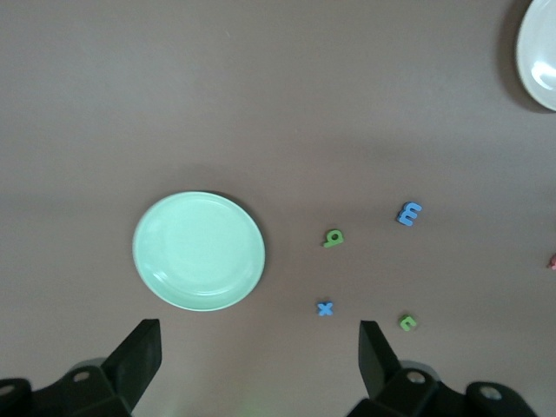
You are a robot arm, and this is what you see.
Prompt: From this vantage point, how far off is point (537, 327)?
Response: 614 mm

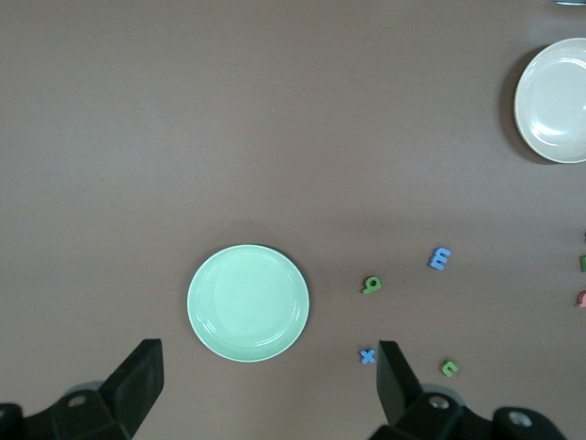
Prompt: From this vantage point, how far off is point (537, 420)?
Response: 93 mm

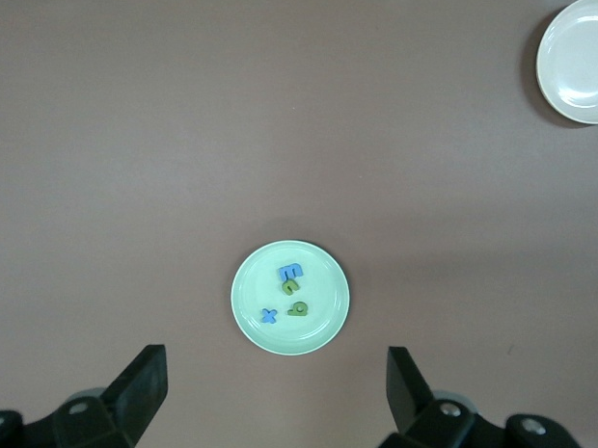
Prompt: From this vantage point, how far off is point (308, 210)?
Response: 642 mm

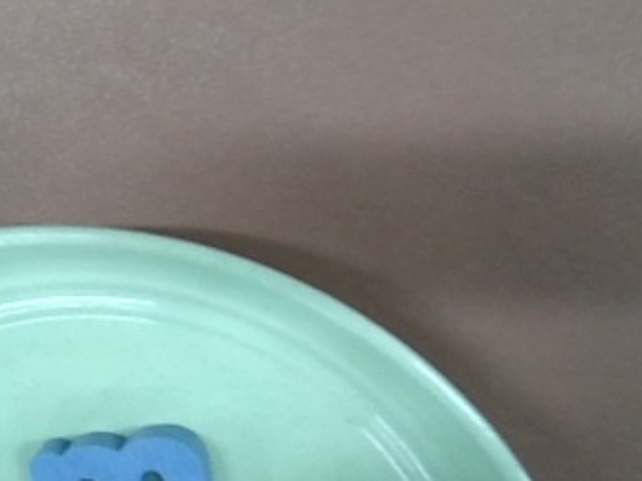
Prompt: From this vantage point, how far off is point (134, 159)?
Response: 173 mm

